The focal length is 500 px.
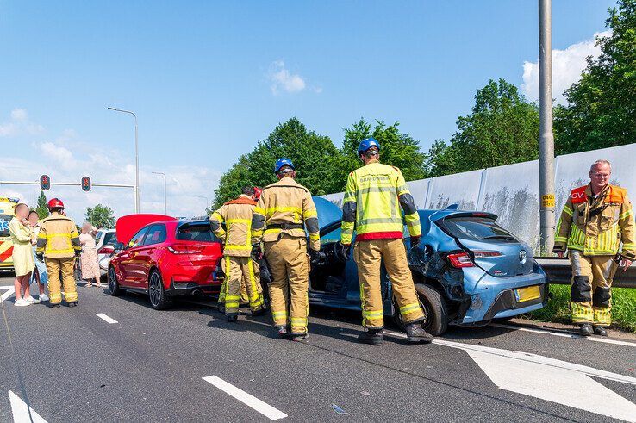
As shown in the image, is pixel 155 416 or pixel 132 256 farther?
pixel 132 256

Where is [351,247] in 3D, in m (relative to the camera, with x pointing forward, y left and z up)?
(6.29, -0.42, -0.45)

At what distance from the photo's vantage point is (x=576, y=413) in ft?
10.8

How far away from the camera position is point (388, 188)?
5250mm

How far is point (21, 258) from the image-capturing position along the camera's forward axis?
925 centimetres

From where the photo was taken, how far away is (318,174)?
53031 millimetres

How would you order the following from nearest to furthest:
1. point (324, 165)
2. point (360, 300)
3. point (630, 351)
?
point (630, 351) < point (360, 300) < point (324, 165)

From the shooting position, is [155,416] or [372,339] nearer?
[155,416]

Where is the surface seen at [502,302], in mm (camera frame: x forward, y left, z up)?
(5227, -1928, -953)

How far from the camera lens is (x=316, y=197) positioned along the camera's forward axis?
7.77 m

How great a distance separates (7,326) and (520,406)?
22.6ft

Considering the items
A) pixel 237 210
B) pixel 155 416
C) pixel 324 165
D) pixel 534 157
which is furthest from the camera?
pixel 324 165

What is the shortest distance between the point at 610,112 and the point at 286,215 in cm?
3127

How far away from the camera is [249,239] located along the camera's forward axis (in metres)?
7.14

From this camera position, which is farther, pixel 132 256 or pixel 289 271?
pixel 132 256

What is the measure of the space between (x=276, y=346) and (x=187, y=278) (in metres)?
3.18

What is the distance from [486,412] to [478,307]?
191 centimetres

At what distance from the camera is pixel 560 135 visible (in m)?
36.3

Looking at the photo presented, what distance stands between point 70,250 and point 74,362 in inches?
185

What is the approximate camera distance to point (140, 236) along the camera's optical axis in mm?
9727

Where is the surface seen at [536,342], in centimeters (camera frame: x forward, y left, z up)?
(520, -227, -136)

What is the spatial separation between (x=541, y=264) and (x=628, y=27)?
30.6 m

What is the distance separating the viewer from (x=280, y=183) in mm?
5898
